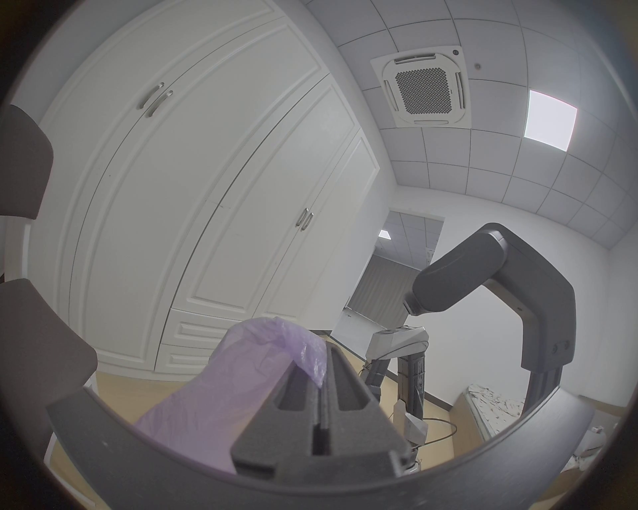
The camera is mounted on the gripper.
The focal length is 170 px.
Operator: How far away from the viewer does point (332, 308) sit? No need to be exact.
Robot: About 2.5 m.
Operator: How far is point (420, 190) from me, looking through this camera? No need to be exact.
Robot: About 2.6 m.
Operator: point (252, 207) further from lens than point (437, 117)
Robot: No.
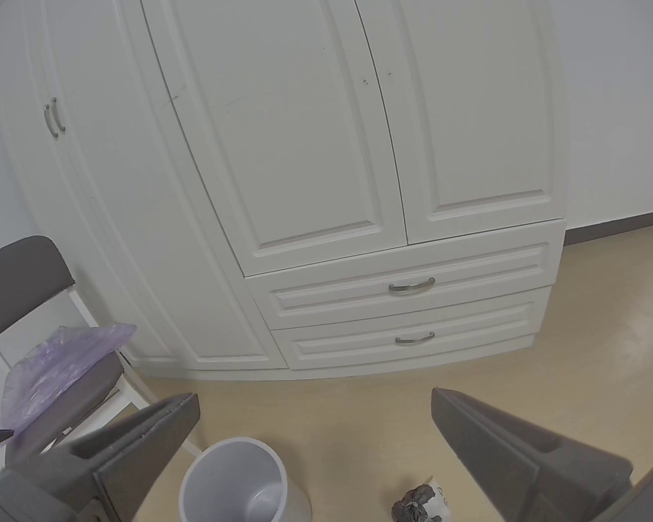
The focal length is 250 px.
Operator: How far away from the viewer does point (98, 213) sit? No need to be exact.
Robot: About 0.6 m.
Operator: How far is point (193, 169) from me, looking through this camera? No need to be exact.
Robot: About 0.5 m.
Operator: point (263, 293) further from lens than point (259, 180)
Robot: Yes.
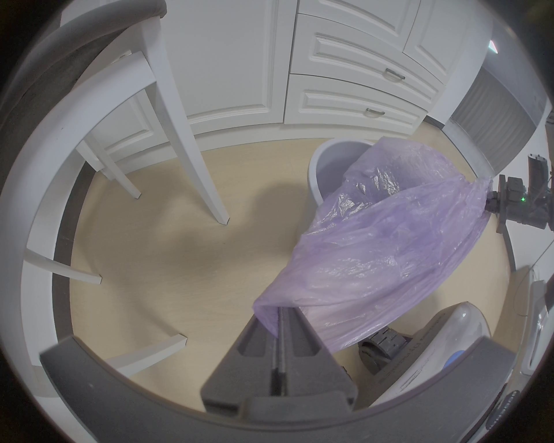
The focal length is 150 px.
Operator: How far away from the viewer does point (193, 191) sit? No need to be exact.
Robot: About 0.4 m.
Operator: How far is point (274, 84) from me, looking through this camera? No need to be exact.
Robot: About 0.3 m.
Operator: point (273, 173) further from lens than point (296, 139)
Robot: No.
